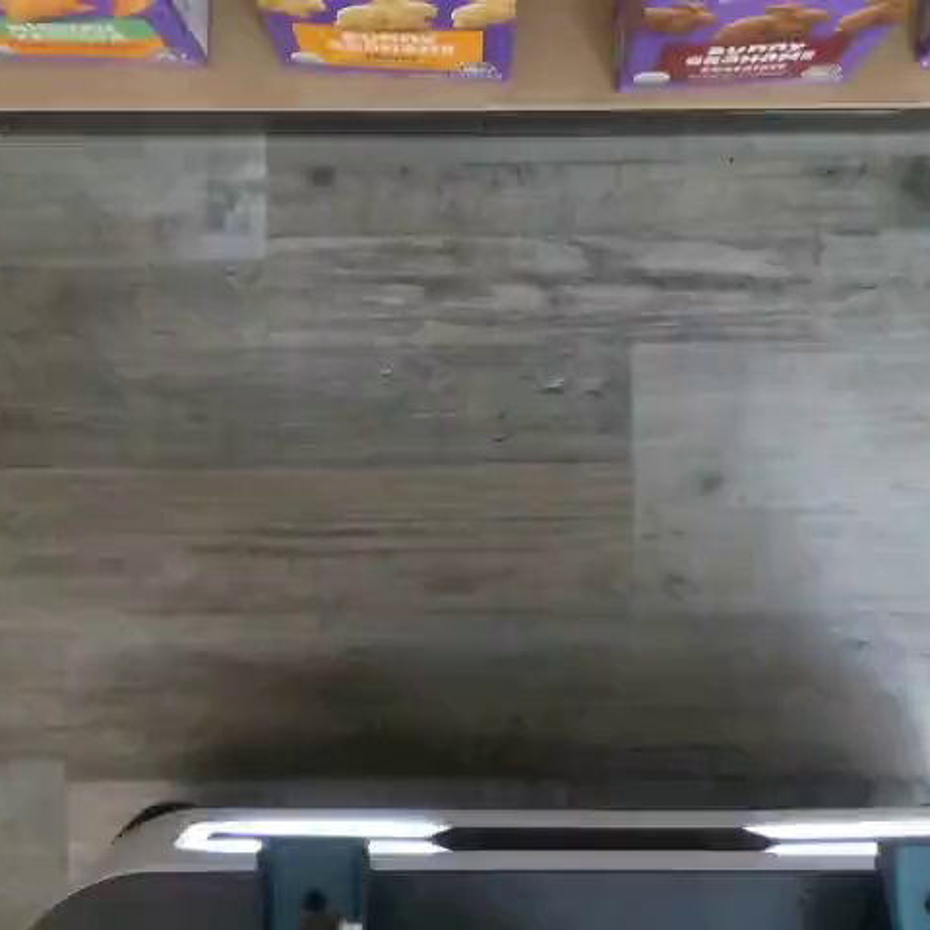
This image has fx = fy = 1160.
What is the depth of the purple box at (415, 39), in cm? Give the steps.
Actual size: about 13.8 cm
Edge pixels: (272, 39), (514, 39)
Size in pixels = 514 - 272 = 242 px
Depth = focal length * actual size / size in pixels = 1160 * 13.8 / 242 = 66.1 cm
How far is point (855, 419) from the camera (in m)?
0.790
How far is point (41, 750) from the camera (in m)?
0.805
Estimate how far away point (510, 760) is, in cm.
79.7
